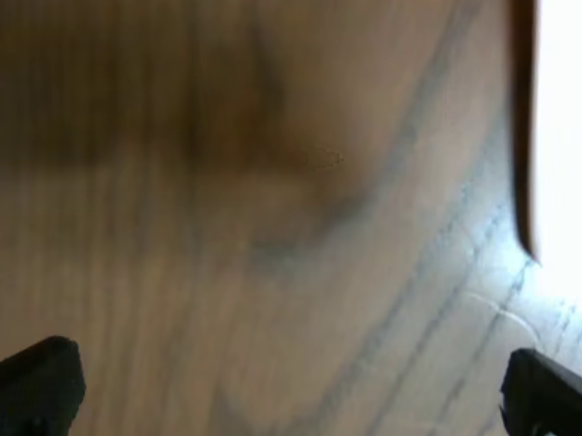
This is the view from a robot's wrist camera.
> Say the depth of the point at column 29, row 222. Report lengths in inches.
6.2
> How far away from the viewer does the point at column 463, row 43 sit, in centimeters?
13.1
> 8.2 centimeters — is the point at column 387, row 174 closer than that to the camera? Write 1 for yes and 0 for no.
0
